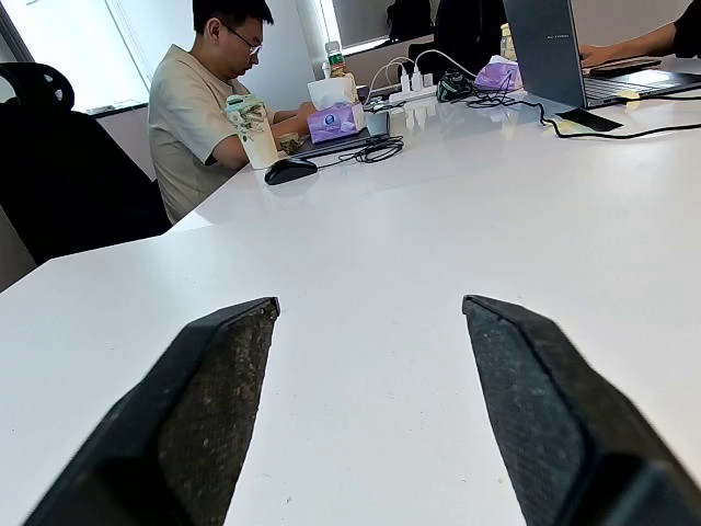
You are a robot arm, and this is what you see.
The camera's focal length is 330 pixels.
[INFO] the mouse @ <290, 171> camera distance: 65.6 centimeters
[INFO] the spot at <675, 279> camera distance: 22.1 centimeters
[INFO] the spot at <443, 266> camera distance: 29.6 centimeters
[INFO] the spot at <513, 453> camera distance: 7.1 centimeters
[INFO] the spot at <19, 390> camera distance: 29.0 centimeters
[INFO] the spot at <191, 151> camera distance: 90.9 centimeters
